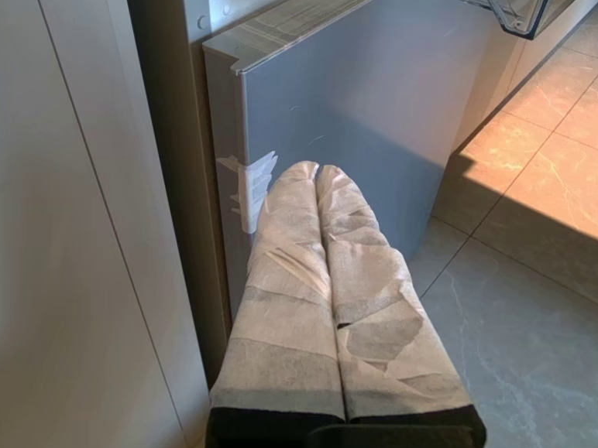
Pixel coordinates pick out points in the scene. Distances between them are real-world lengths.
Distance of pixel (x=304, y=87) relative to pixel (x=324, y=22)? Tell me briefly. Looks like 5.9 centimeters.
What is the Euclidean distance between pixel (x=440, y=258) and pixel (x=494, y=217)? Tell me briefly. About 22.2 centimeters apart.
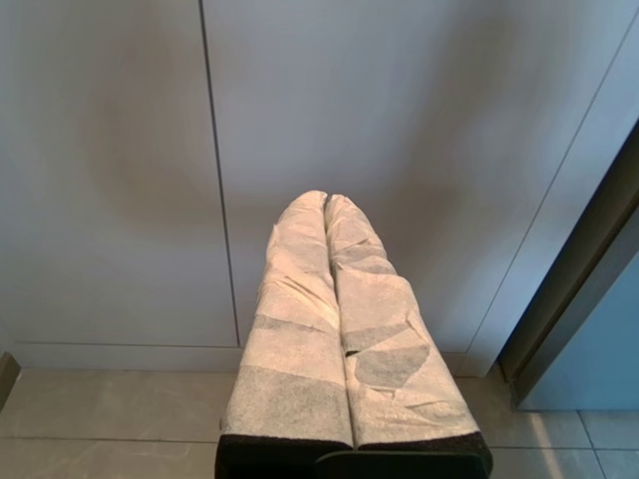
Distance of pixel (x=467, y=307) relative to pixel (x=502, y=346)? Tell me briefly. Looks like 16.4 centimeters.
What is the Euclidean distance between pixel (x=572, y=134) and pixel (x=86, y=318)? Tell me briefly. About 84.5 centimeters apart.
